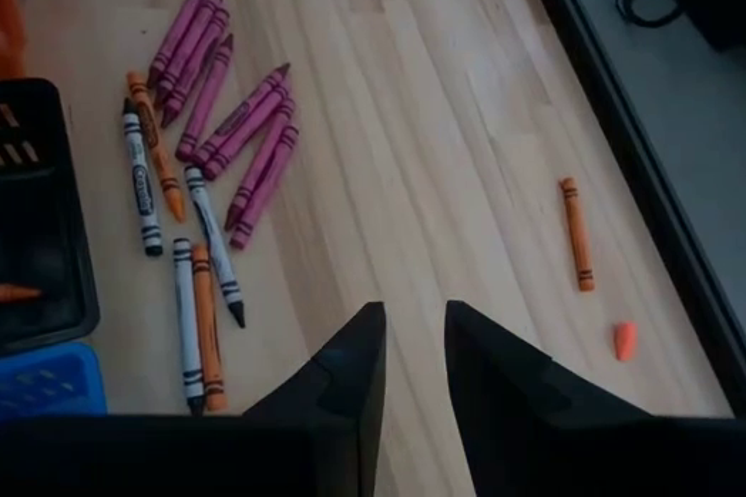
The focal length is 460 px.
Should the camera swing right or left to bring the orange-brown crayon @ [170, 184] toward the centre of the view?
left
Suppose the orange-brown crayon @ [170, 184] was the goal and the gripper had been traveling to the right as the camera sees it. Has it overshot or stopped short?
overshot
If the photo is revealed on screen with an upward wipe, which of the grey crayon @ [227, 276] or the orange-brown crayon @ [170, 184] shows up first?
the grey crayon
